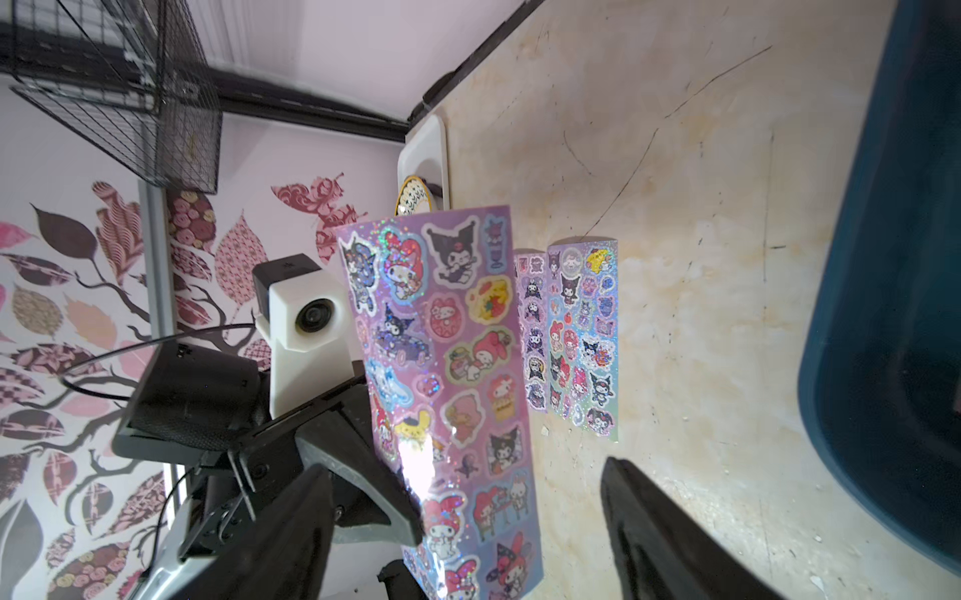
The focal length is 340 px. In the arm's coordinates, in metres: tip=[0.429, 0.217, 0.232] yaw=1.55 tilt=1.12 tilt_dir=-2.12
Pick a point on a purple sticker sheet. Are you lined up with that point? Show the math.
Purple sticker sheet: at (428, 273)
Where the gripper would land if it went straight down: (784, 383)
Offset right in the image ≈ -0.030 m
Offset up in the image ≈ 0.055 m
Image right, in the arm's axes = (cos(yaw), sin(yaw)) = (cos(1.55), sin(1.55)) = (0.021, 1.000)
Image up, in the arm's axes = (-sin(yaw), cos(yaw)) = (-1.000, 0.021)
Move = offset right * image right + offset up * image up = -0.030 * (0.021, 1.000) + 0.055 * (-1.000, 0.021) = (-0.056, -0.029) m
Goal = tip + move = (0.429, 0.217) + (-0.056, -0.029) = (0.373, 0.188) m
Length of the move = sqrt((-0.056)^2 + (-0.029)^2) = 0.063 m
Lined up (within 0.02 m)? 0.063 >= 0.02, so no
